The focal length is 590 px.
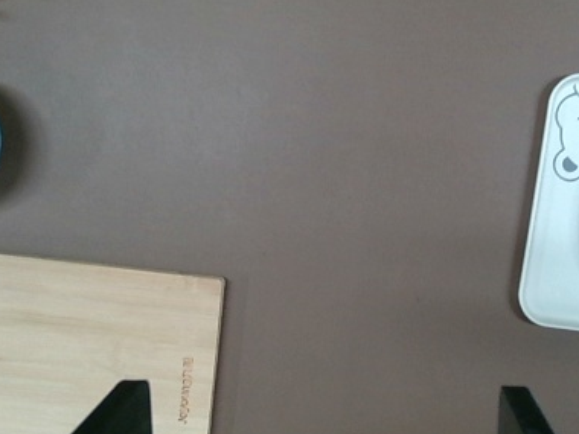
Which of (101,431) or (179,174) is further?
(179,174)

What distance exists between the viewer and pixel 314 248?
61.9 centimetres

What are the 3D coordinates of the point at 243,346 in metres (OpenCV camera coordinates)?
(-0.047, 0.135, 0.632)

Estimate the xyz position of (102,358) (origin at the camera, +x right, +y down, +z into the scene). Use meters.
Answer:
(-0.187, 0.143, 0.631)

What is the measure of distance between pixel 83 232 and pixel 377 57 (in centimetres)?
35.3

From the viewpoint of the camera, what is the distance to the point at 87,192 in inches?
24.95

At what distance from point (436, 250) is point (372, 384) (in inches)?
6.19

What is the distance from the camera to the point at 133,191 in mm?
630

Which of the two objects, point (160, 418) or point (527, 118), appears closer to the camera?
point (527, 118)

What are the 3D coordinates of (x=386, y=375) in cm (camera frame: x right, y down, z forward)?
(10.3, 16.7, 62.3)

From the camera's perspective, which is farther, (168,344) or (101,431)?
(168,344)

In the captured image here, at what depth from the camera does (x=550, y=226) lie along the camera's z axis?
0.594 meters

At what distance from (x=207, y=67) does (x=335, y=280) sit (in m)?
0.256

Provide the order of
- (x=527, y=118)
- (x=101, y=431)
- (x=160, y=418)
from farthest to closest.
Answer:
1. (x=160, y=418)
2. (x=527, y=118)
3. (x=101, y=431)

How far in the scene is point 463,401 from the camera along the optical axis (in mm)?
618

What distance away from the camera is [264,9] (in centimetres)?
60.5

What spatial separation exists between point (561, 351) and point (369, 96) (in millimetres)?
340

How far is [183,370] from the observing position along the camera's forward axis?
2.050 ft

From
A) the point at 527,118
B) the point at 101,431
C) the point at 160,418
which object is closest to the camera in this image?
the point at 101,431

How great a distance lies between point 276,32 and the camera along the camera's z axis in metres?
0.606

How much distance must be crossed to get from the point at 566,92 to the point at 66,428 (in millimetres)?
623

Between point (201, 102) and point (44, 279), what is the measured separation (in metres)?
0.238

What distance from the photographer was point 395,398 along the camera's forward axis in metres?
0.624
